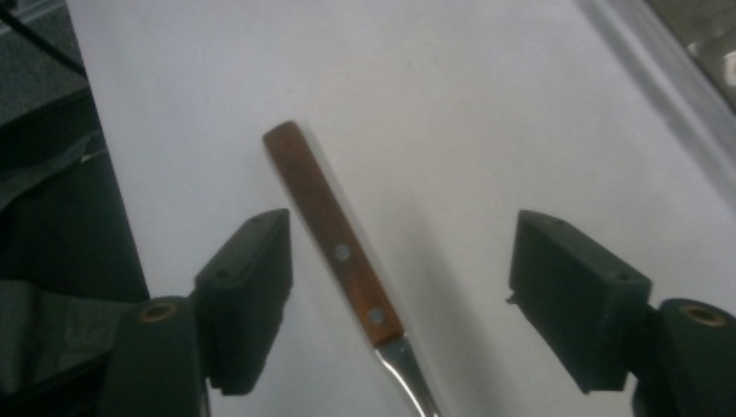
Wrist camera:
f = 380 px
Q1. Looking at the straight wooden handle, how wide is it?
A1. 1.4 cm.

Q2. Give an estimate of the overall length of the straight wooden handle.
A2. 9.5 cm.

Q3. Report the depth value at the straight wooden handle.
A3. 15.6 cm.

